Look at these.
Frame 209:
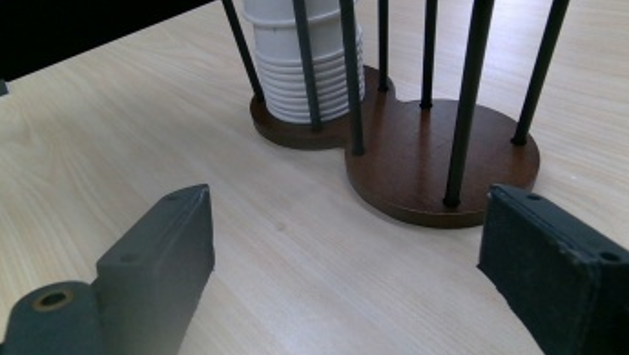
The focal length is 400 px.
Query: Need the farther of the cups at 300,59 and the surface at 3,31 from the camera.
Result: The surface at 3,31
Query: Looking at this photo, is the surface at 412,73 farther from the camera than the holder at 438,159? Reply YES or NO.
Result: YES
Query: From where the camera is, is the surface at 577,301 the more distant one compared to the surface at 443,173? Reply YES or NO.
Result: NO
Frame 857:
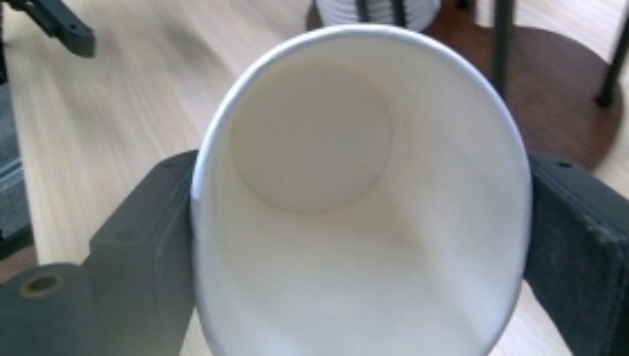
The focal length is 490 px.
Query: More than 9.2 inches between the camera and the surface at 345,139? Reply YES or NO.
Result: NO
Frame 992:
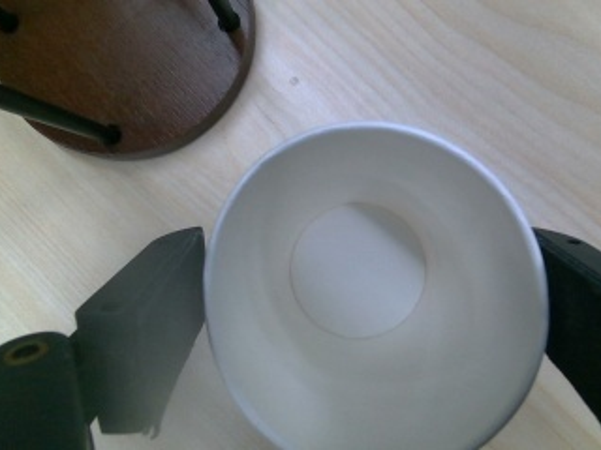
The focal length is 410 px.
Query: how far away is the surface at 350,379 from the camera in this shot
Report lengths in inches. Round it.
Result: 4 inches
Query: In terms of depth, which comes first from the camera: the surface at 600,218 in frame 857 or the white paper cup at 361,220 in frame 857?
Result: The surface at 600,218 in frame 857
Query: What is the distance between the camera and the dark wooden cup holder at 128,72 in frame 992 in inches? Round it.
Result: 6 inches
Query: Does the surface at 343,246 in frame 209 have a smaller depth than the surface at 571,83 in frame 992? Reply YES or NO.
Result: NO
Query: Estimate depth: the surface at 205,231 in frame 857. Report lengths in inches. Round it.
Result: 3 inches
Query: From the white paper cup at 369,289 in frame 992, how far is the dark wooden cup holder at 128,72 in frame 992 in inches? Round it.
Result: 5 inches
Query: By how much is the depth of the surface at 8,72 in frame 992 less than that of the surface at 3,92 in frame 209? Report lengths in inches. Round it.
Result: 10 inches
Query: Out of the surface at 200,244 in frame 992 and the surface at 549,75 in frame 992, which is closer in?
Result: The surface at 200,244 in frame 992
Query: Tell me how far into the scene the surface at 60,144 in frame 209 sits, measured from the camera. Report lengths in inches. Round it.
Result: 12 inches
